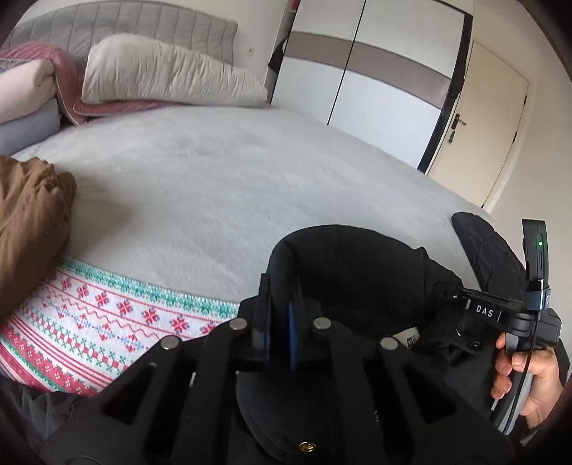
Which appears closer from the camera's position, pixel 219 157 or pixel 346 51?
pixel 219 157

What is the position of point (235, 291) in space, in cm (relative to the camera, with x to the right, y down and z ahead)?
(-4.8, 5.6, 20.0)

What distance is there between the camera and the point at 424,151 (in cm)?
141.6

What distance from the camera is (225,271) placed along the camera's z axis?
0.216 metres

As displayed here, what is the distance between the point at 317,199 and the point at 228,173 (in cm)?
16.7

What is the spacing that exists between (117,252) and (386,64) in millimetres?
1958

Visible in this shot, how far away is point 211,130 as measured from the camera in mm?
554

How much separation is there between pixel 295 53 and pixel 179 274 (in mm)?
2148

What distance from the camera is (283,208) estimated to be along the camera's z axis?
0.332 m

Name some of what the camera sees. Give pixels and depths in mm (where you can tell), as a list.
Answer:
- padded headboard [142, 25]
- sliding wardrobe [364, 78]: 1378 mm
- door [490, 121]
- wide bed [222, 186]: 336 mm
- black jacket [357, 271]

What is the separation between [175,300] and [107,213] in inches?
6.58

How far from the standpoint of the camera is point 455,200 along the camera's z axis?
2.438 ft

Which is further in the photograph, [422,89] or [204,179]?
[422,89]

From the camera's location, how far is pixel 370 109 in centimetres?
148.4

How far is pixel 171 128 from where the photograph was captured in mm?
514

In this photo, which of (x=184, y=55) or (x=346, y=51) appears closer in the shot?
(x=184, y=55)

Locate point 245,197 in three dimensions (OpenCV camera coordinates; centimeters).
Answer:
(-6.2, -5.4, 33.0)

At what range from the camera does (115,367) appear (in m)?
0.106
